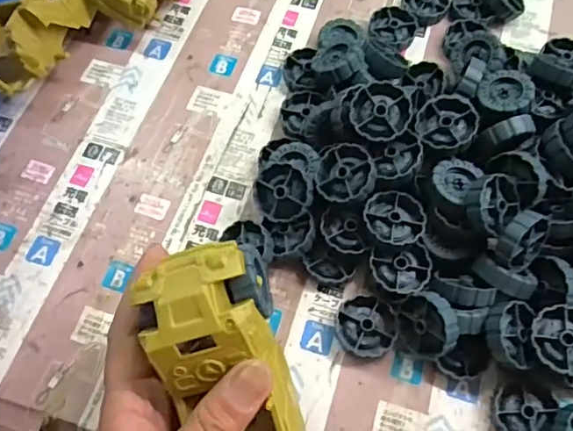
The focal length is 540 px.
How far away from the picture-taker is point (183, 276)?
24.6 cm

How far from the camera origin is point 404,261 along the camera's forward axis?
34.8 centimetres

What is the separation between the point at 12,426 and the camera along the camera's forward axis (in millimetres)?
337

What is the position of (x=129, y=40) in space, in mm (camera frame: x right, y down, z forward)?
(-133, -148, 461)

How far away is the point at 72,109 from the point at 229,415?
30.1 centimetres

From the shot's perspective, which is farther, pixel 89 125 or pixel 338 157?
pixel 89 125

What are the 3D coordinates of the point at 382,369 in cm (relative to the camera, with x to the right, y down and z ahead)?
(6.1, 9.8, 34.3)

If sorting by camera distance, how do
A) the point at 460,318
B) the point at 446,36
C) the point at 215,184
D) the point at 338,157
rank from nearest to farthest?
the point at 460,318
the point at 338,157
the point at 215,184
the point at 446,36

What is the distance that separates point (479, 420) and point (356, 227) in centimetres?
14.1

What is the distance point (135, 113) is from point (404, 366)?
0.903 feet

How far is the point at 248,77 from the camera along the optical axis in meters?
0.44

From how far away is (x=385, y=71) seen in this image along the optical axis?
41.9cm

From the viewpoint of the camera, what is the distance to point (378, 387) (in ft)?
1.11

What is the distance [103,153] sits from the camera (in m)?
0.41

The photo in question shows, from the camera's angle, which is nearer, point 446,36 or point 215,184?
point 215,184

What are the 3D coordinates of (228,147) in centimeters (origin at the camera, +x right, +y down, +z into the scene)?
(-4.4, -5.2, 41.1)

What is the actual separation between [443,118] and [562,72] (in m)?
0.11

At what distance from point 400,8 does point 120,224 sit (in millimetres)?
291

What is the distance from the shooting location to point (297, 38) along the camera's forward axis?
1.491 ft

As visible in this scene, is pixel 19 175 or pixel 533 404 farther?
pixel 19 175

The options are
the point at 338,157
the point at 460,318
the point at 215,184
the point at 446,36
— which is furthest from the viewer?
the point at 446,36

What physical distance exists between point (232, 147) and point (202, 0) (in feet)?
0.52

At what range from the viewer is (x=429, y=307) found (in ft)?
1.05
